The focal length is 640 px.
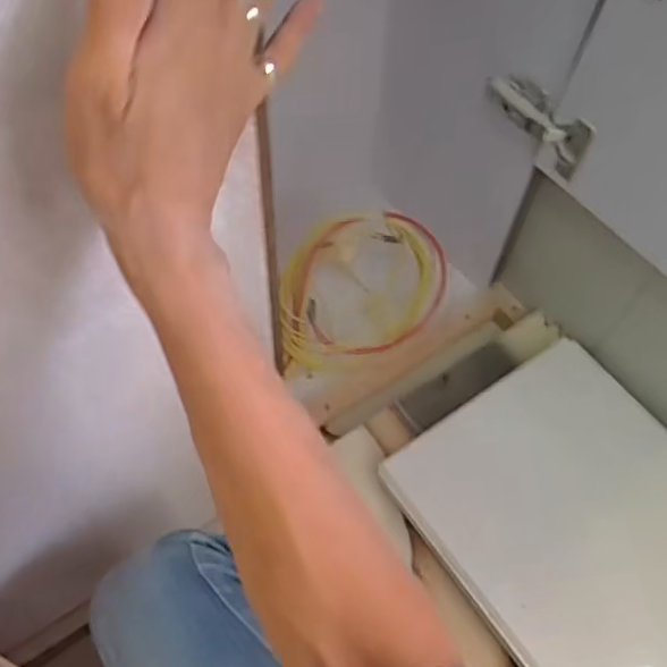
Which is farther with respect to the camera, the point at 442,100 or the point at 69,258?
the point at 442,100

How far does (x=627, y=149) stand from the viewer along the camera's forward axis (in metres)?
0.535

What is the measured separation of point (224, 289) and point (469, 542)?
1.623 feet

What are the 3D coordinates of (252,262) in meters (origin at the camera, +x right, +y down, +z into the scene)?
(-0.056, -0.049, 0.442)

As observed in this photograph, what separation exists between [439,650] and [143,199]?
9.47 inches

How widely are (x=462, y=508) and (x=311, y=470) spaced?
43.9cm

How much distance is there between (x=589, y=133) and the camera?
0.556 m

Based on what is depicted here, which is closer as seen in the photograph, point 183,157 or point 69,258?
point 183,157

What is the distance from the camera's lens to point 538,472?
0.702 m

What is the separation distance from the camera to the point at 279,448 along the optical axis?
0.288 metres

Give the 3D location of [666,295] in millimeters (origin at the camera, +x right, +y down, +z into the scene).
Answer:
(312, -36, 596)

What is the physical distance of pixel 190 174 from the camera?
0.266 metres

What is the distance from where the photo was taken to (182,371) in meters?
0.285

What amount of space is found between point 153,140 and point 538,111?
44.8 centimetres

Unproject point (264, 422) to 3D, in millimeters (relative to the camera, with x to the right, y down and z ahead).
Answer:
(-31, 40, 288)

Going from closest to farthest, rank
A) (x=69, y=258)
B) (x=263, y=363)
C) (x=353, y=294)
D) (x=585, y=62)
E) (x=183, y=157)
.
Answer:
(x=183, y=157) → (x=263, y=363) → (x=69, y=258) → (x=585, y=62) → (x=353, y=294)

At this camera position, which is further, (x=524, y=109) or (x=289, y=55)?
(x=524, y=109)

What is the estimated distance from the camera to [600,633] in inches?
25.51

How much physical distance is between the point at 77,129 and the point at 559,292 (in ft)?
2.026

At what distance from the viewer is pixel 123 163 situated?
0.248 metres

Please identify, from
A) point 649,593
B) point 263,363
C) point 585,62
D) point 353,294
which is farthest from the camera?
point 353,294

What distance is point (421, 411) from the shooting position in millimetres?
701

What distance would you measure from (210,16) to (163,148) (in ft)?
0.179
